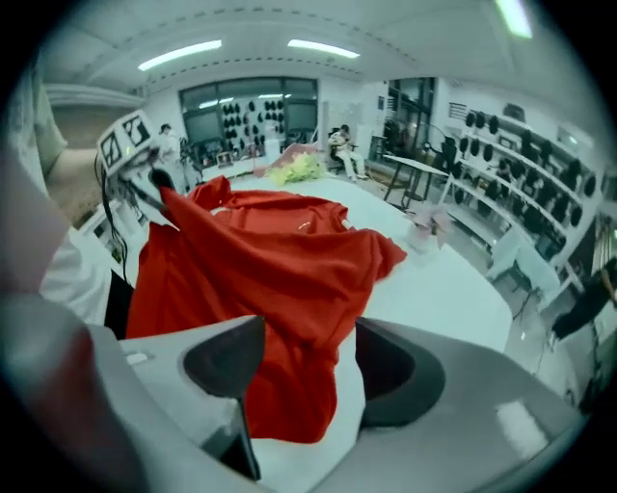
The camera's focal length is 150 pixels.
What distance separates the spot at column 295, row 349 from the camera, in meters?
0.13 metres

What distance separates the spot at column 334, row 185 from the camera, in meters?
0.48 metres

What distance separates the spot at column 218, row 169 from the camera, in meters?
3.12 metres

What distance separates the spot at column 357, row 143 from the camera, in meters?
3.59 metres

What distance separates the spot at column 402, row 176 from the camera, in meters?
3.12 metres

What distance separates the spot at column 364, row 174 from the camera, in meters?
3.24 metres

